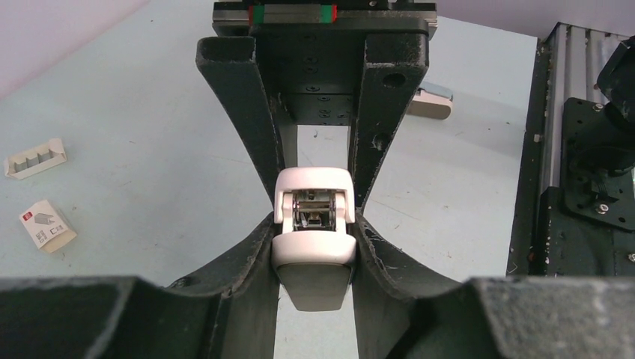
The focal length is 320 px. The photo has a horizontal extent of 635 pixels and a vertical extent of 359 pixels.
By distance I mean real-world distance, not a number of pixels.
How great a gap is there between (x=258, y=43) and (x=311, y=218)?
0.066 meters

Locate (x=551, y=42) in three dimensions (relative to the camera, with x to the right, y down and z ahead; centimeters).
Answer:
(41.2, -24.6, 56.5)

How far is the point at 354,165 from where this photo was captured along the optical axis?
0.146 metres

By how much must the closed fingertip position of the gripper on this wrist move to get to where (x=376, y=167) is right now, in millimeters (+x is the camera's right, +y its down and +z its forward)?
(27, -24, -3)

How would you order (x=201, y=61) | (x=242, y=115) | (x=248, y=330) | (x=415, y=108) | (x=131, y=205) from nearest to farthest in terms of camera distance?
1. (x=248, y=330)
2. (x=201, y=61)
3. (x=242, y=115)
4. (x=131, y=205)
5. (x=415, y=108)

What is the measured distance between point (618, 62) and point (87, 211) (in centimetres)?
57.2

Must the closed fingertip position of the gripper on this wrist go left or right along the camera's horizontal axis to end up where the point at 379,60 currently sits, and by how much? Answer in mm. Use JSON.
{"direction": "right", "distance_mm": 21}

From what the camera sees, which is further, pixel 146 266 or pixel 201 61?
pixel 146 266

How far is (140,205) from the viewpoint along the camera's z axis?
0.365m

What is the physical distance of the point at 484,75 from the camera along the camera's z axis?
490mm

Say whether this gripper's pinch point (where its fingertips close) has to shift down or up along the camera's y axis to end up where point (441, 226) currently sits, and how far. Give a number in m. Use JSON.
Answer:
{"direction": "down", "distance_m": 0.032}

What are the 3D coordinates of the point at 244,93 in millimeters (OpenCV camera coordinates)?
(-28, -33, 121)

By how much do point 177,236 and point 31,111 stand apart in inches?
12.76

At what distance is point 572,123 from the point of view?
0.416 m

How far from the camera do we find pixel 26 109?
45.6 centimetres

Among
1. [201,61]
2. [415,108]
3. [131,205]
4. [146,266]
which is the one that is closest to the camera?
[201,61]

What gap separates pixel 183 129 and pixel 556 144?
0.487 m

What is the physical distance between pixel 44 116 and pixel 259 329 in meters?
0.535

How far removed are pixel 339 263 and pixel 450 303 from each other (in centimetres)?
6.3

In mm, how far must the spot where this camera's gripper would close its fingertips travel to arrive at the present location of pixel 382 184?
241

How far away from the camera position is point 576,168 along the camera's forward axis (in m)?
0.375

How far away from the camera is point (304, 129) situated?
42.9 centimetres

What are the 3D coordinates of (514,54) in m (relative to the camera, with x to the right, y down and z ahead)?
(0.318, -0.205, 0.519)

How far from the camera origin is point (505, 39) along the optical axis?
1.784ft

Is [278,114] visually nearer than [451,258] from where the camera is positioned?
Yes

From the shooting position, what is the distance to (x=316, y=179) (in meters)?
0.110
